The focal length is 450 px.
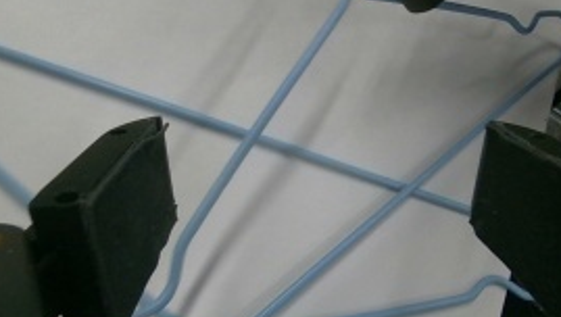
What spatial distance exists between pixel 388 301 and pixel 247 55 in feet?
0.495

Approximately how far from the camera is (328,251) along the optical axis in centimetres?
21.5

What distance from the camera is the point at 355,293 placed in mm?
208

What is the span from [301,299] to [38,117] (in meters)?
0.144

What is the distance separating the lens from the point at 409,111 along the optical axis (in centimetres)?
26.9

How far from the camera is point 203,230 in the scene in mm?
204

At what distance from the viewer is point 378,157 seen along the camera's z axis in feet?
0.813

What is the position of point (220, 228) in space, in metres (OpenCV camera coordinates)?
(-0.028, 0.032, 0.207)

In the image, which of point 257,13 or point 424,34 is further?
point 424,34

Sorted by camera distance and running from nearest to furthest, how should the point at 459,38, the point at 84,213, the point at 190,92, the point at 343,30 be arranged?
the point at 84,213 < the point at 190,92 < the point at 343,30 < the point at 459,38

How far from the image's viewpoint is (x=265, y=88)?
0.819ft

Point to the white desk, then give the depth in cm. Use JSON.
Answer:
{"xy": [63, 5], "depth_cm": 24.1}

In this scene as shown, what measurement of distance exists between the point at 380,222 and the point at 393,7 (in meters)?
0.156

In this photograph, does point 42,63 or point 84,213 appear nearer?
point 84,213

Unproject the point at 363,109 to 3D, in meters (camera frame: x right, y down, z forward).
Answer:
(0.048, -0.028, 0.261)

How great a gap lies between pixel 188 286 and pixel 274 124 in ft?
0.310

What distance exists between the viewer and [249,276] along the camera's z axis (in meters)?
0.200

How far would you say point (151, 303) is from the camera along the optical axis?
0.184 metres
